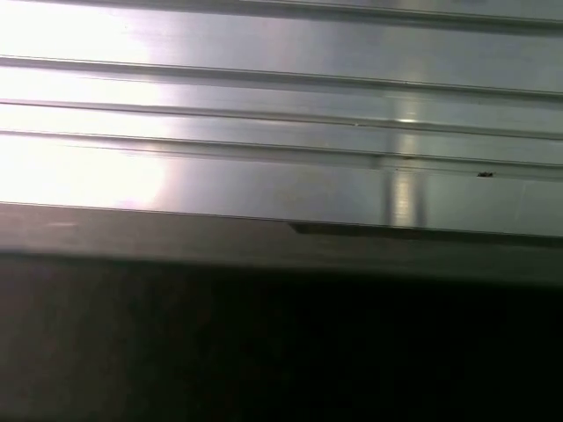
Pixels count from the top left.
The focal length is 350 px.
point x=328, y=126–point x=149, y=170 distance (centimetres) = 10
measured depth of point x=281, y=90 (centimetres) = 19
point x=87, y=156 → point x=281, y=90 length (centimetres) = 12
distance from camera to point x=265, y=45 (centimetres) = 19
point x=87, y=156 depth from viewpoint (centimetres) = 20
